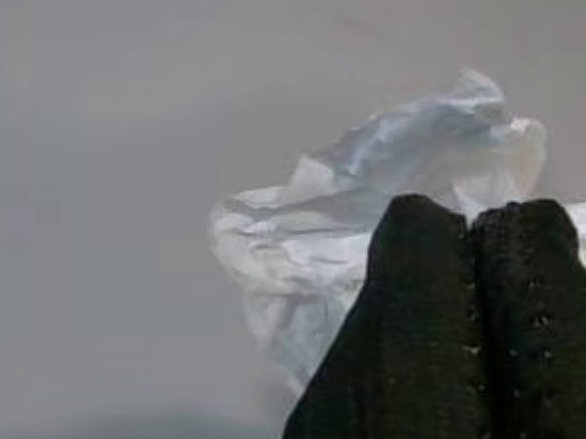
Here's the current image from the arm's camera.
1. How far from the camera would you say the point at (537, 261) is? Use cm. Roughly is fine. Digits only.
8
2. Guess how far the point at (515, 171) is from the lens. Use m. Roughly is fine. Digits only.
0.12
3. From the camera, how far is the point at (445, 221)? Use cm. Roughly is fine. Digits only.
9
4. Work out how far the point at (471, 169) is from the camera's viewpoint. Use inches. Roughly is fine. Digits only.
5
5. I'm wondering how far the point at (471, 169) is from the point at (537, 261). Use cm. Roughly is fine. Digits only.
5
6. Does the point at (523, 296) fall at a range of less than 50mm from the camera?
No.
